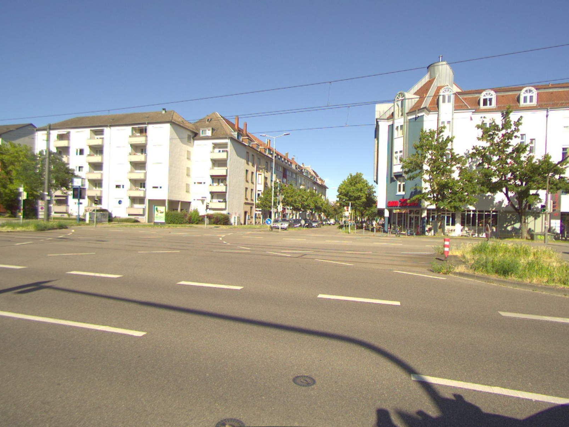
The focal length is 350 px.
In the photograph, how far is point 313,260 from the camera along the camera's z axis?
1091 cm

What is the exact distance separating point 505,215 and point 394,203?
11869 mm

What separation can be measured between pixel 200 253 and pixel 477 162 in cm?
3645

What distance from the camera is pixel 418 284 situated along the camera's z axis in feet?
25.0

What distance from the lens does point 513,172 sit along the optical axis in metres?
32.9

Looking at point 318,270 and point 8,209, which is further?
point 8,209

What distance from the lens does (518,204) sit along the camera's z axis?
39955mm

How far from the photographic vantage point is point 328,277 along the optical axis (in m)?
8.12

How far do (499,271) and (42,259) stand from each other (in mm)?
12067

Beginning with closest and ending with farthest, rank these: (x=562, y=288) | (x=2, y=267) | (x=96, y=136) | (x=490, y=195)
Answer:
(x=562, y=288)
(x=2, y=267)
(x=490, y=195)
(x=96, y=136)

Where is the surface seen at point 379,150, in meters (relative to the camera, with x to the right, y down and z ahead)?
(12.09, -7.65, 44.96)

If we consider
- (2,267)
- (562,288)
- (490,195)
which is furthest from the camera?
(490,195)

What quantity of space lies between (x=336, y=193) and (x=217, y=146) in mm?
21666

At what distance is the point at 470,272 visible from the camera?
8897 millimetres

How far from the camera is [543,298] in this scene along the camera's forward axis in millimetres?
6727

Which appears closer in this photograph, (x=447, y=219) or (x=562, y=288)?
(x=562, y=288)

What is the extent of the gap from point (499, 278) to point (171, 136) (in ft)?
172

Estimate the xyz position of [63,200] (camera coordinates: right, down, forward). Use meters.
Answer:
(-38.29, -2.12, 59.45)

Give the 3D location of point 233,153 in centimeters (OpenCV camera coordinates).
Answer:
(-877, -978, 5968)

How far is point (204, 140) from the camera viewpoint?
58.5 m

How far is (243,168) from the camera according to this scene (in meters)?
64.1

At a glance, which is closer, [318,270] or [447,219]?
[318,270]

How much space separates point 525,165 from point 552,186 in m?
2.76
